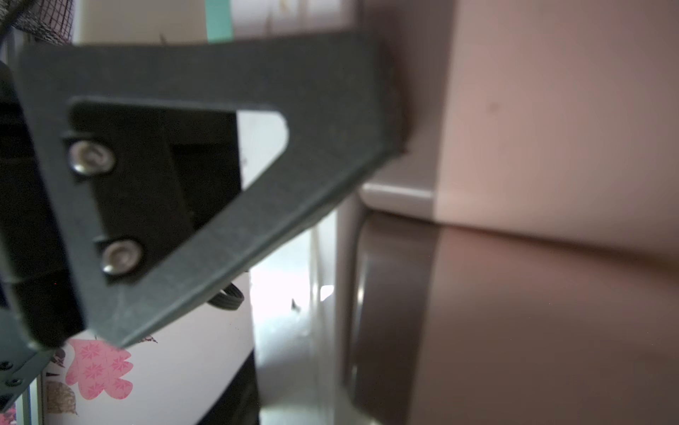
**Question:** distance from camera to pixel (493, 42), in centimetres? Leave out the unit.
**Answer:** 4.0

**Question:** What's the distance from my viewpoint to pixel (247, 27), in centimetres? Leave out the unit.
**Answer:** 5.3

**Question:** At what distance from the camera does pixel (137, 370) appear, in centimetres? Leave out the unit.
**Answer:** 56.2

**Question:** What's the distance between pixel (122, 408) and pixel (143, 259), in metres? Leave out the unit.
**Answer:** 0.795

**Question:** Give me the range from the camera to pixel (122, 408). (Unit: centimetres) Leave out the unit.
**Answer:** 55.8

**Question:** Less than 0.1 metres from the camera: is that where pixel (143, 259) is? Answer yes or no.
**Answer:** yes

